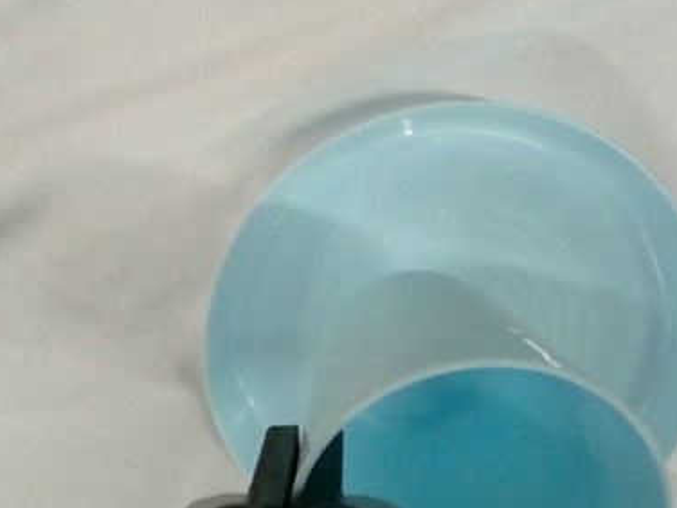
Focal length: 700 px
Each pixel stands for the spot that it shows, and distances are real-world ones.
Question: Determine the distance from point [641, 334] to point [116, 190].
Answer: Best guess: 204 mm.

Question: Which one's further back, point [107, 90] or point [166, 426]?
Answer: Point [166, 426] is more distant.

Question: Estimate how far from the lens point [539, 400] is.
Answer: I'd say 219 mm.

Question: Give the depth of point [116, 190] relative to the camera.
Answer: Close to 253 mm.

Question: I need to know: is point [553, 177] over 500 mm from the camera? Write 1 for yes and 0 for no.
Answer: 0

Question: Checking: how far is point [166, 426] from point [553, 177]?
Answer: Somewhere around 178 mm.

